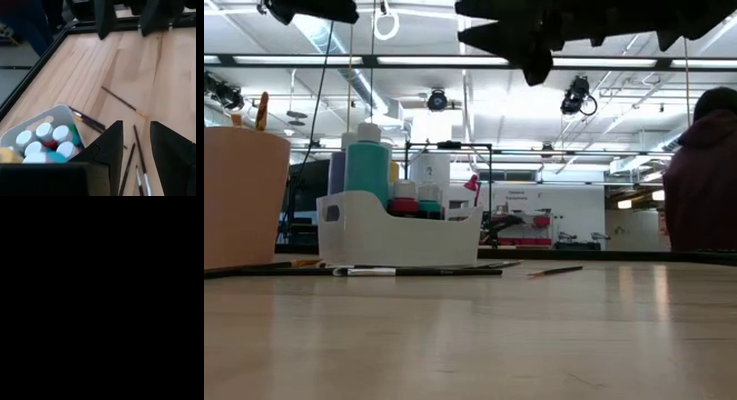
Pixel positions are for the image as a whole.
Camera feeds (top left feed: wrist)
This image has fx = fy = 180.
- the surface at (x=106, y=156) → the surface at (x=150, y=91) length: 38.5 cm
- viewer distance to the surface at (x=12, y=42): 289.8 cm
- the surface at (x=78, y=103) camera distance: 47.2 cm
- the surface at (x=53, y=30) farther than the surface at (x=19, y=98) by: 237.7 cm
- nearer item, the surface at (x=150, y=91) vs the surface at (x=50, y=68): the surface at (x=150, y=91)
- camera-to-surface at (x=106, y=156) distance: 6.3 cm
